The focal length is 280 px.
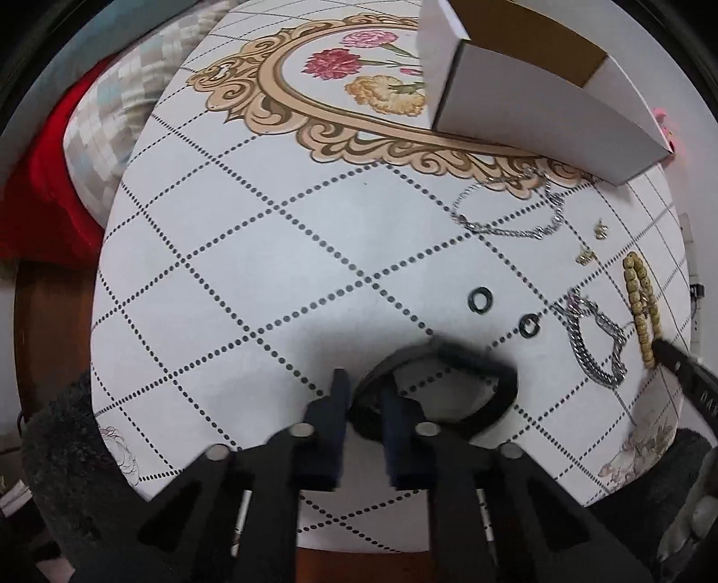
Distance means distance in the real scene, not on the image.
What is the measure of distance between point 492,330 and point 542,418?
0.07m

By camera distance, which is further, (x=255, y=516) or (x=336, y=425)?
(x=336, y=425)

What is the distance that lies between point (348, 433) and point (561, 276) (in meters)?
0.15

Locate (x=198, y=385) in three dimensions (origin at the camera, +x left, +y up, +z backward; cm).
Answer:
(8.8, -4.4, -12.7)

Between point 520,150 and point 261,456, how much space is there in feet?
0.69

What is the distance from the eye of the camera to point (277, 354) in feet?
0.42

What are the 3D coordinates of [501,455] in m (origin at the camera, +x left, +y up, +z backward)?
(-0.041, -0.044, -0.063)

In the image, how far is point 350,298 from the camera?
131mm

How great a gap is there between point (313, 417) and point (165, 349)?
0.348 feet

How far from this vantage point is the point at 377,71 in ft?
0.47

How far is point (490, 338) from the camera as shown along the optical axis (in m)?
0.13

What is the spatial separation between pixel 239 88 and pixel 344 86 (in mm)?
81

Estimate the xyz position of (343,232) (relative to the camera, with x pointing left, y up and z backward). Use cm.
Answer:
(0.8, 3.6, -13.3)

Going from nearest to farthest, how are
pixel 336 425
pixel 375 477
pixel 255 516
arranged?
pixel 255 516 < pixel 336 425 < pixel 375 477

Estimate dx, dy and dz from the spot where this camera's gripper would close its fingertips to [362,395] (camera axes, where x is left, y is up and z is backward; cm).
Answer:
(-0.1, -0.8, 0.6)

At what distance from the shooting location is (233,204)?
0.442 ft

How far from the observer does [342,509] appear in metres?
0.12

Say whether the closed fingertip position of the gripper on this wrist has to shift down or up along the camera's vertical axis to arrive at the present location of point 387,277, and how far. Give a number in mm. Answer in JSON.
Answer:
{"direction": "up", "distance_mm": 48}

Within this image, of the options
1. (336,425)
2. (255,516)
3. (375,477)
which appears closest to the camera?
(255,516)

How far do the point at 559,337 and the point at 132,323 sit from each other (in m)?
0.26

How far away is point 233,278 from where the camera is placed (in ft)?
0.43

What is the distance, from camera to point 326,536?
118 mm

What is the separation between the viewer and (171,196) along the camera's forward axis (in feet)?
0.45

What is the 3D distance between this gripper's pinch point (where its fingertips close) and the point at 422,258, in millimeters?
65

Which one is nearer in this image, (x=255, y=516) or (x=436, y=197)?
(x=255, y=516)

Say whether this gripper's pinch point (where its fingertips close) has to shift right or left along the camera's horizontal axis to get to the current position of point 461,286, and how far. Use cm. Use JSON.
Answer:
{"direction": "right", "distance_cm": 5.0}

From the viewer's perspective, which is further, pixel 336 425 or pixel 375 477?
pixel 375 477
